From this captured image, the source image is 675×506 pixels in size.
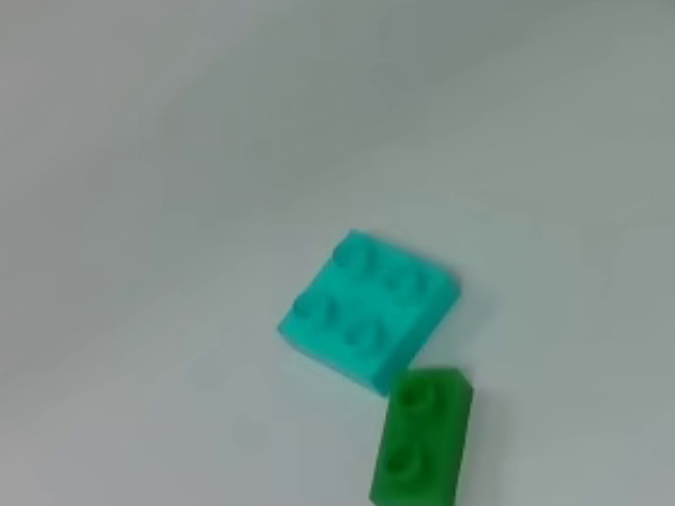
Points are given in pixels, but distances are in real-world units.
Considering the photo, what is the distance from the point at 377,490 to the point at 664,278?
7.8 cm

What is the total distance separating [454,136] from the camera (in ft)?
1.200

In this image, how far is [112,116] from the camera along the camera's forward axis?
427 millimetres

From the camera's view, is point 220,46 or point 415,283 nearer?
point 415,283

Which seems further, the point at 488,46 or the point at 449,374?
the point at 488,46

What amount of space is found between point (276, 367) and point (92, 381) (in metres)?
0.052

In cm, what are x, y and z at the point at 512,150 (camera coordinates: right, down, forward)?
(4.3, -2.5, 35.5)

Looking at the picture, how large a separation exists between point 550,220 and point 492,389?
4.5 cm

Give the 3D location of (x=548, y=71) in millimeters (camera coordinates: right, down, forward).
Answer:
(53, -46, 364)

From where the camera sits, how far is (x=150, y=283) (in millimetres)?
384

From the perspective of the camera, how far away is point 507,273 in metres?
0.335

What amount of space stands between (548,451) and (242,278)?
10.0 cm

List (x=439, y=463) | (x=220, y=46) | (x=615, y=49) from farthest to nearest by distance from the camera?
(x=220, y=46), (x=615, y=49), (x=439, y=463)

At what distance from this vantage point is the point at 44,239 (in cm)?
41.0

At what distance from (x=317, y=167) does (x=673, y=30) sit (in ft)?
0.319

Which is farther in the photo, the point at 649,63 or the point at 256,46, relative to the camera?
the point at 256,46

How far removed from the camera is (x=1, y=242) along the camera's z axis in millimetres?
417

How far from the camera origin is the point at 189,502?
0.340m

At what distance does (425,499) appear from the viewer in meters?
0.303

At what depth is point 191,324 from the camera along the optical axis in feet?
1.212

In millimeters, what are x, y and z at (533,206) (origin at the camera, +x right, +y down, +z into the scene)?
(46, -11, 343)

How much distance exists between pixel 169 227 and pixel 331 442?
89mm

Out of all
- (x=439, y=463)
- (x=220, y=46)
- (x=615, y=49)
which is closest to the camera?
(x=439, y=463)
